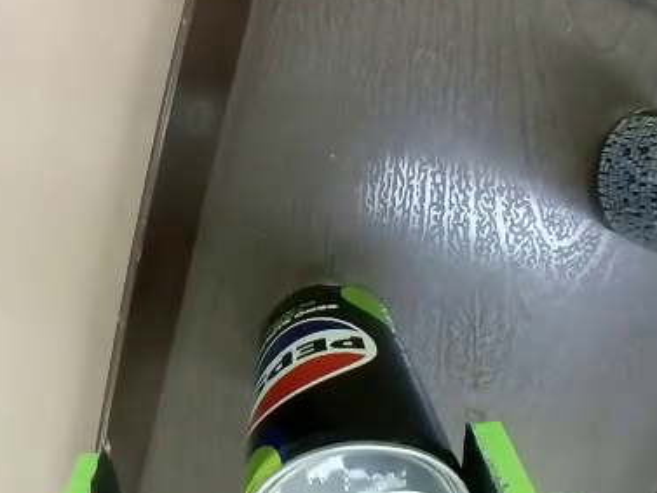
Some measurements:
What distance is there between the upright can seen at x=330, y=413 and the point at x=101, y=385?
6 in
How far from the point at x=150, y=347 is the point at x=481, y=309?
5 in
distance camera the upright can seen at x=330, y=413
5 in
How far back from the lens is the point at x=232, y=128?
9 in
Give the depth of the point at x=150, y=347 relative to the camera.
9 in
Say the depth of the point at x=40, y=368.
9 in
